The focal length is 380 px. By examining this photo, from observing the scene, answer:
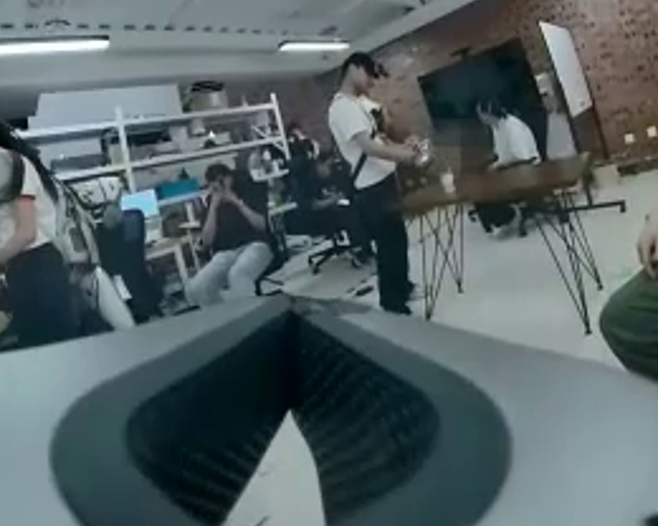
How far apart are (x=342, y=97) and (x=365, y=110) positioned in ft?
0.514

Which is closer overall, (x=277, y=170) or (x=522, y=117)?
(x=522, y=117)

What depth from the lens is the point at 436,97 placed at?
13.205 feet

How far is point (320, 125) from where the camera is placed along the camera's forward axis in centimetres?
510.1

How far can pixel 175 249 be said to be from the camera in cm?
275.5

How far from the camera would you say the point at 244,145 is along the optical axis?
171.08 inches

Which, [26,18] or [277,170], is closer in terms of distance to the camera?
[26,18]

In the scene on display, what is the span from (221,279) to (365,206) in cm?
105.8

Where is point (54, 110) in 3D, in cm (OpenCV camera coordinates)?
(-330.9, -158.4, 367.5)

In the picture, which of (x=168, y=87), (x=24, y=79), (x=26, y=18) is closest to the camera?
(x=26, y=18)

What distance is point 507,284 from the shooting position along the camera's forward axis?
254.4 cm

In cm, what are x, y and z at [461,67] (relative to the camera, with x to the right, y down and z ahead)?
(150.6, -201.2, 368.9)

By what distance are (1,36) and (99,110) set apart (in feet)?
5.074

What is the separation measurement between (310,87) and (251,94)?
86.1 cm

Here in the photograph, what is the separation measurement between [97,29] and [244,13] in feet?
5.585

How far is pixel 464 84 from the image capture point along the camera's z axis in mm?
3747

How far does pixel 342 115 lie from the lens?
2.088 meters

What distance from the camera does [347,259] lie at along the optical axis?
4.180 m

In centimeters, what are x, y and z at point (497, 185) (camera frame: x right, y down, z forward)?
(83.9, -33.8, 183.9)

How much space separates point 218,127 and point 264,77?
1070 millimetres

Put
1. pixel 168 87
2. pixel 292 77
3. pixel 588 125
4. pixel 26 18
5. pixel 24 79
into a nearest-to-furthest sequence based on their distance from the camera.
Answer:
pixel 26 18, pixel 24 79, pixel 588 125, pixel 168 87, pixel 292 77

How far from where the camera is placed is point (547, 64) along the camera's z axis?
12.262ft
